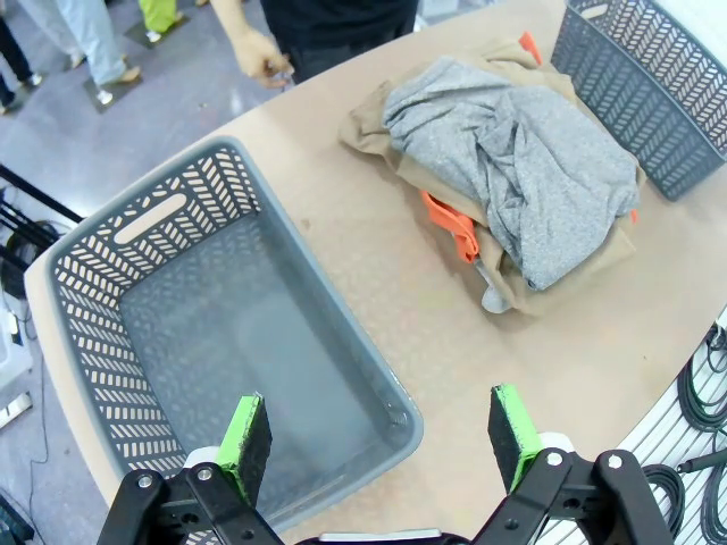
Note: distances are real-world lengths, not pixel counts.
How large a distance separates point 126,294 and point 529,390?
17.81 inches

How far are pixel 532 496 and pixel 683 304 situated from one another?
1.618 ft

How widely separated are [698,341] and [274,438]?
1.691 feet

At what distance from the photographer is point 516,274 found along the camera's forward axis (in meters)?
0.363

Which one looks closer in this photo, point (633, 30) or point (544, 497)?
point (544, 497)

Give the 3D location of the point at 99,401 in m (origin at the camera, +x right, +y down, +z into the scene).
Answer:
(-0.216, 0.104, 0.277)

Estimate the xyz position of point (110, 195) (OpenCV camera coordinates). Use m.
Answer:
(-1.057, -0.328, 1.474)

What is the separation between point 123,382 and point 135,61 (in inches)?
82.83

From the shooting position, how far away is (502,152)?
13.73 inches

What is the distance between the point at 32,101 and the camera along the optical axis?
172.7 centimetres

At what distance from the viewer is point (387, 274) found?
42.7cm

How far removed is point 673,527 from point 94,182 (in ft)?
7.023

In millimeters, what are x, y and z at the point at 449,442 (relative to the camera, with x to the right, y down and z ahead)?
(83, 163, 371)

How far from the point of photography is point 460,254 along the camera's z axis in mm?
431

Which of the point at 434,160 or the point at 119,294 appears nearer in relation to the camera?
the point at 434,160

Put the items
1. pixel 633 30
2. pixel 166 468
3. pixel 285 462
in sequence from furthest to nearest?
1. pixel 633 30
2. pixel 285 462
3. pixel 166 468

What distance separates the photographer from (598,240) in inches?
12.82

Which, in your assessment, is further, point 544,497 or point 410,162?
point 410,162

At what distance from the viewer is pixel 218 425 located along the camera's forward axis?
0.377m

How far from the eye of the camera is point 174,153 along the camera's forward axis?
1.516 metres

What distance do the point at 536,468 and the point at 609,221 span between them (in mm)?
318

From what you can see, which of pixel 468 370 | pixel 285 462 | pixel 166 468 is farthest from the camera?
pixel 468 370

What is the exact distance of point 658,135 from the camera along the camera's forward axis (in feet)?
1.335
